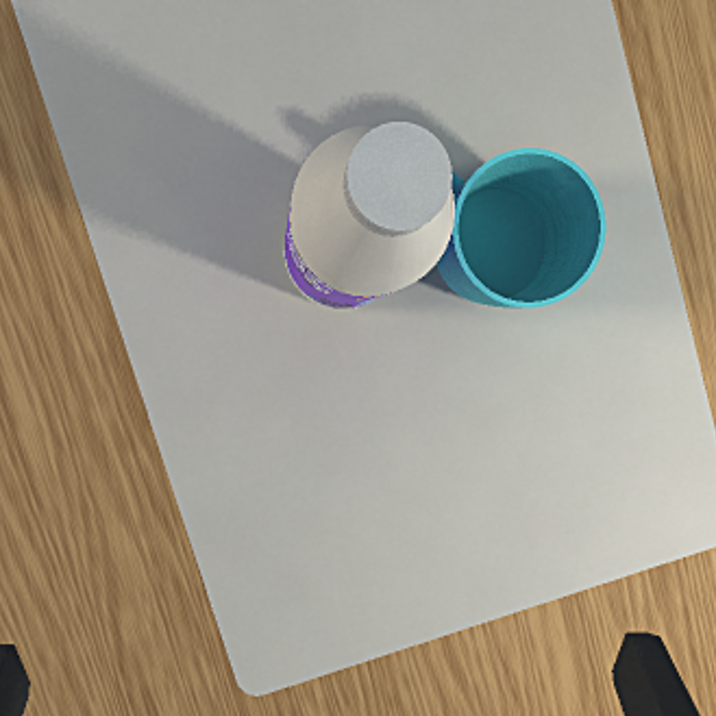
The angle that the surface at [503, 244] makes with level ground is 0°.
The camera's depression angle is 83°.
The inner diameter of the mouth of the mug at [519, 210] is 6.5 cm.
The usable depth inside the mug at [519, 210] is 5.8 cm.
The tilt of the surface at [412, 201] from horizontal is 0°.
